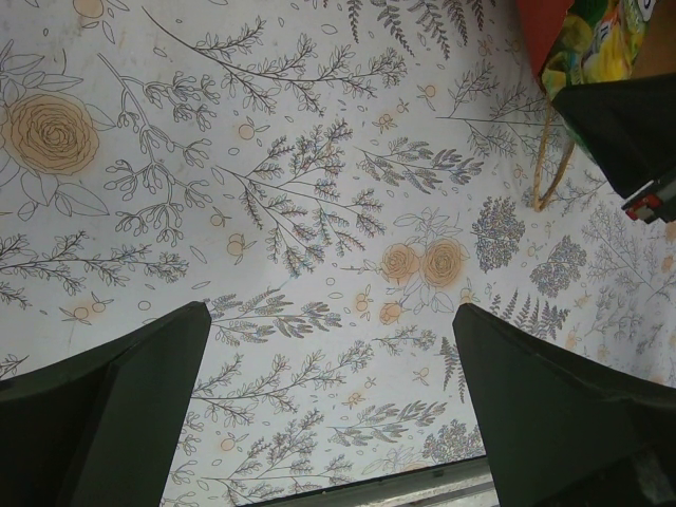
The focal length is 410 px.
**Which has the larger depth value, pixel column 344, row 174 or pixel column 62, row 244? Format: JSON**
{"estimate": "pixel column 344, row 174"}

**By how much does the camera's distance to pixel column 42, row 39 exceed its distance to pixel column 134, row 345 in inches? Format: JSON**
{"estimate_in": 3.7}

**Range to pixel column 653, row 354 in inches? Format: JSON**
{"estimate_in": 19.1}

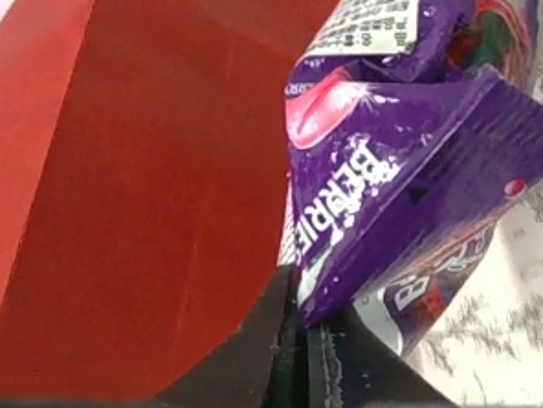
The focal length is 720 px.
**Range to pixel column 334, row 125 in inches? Format: JSON**
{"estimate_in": 4.3}

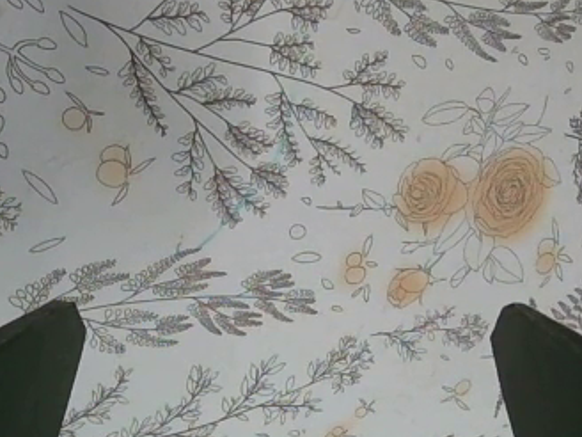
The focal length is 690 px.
**Range to pixel column 330, row 198 in inches? Format: JSON**
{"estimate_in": 9.8}

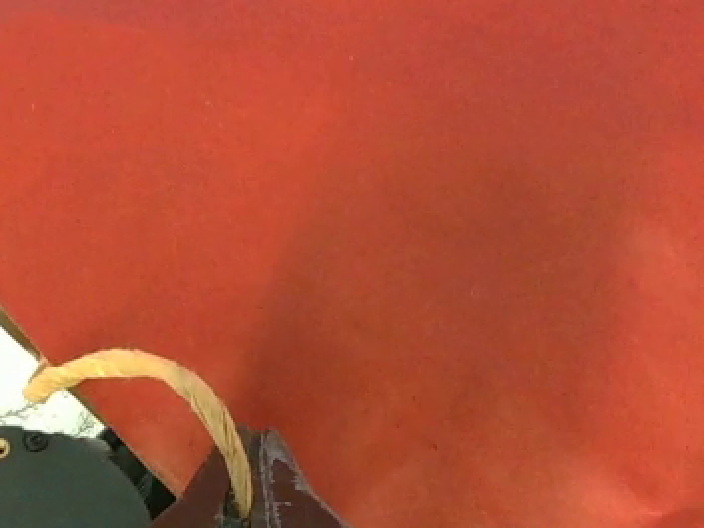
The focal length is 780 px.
**Range to pixel column 18, row 381 in inches? Format: JSON**
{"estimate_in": 15.1}

